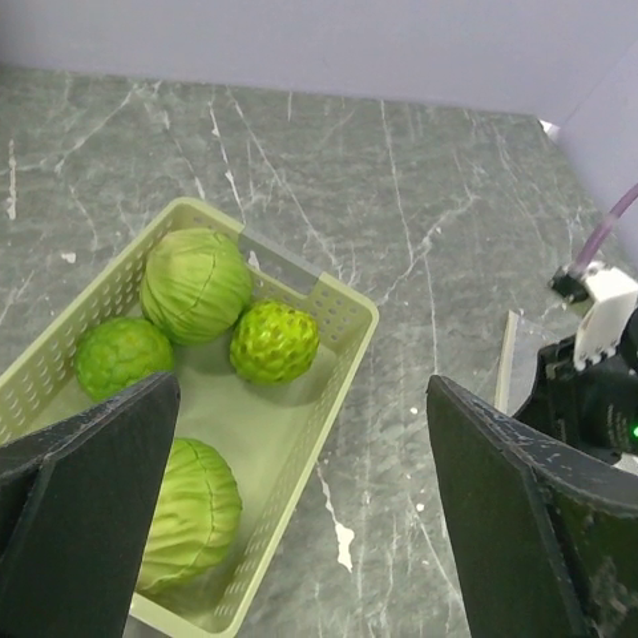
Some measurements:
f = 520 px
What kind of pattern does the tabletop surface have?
It has a grey-green marble look with thin, pale veins running across it.
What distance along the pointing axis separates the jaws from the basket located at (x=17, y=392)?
About 10.7 cm
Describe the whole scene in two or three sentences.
A pale green plastic basket holding four round green items, two resembling cabbages and two with bumpy skins, sits on a marbled grey surface. Two dark gripper fingers reach in from the bottom of the view, and part of a black and white device with a purple cable is visible at the right. Plain, pale lavender-grey walls are behind the surface.
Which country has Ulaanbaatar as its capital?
Ulaanbaatar is the capital of Mongolia.
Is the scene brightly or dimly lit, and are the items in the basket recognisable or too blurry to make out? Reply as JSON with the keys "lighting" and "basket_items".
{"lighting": "bright", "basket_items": "recognisable"}
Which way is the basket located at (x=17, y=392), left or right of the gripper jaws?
Left
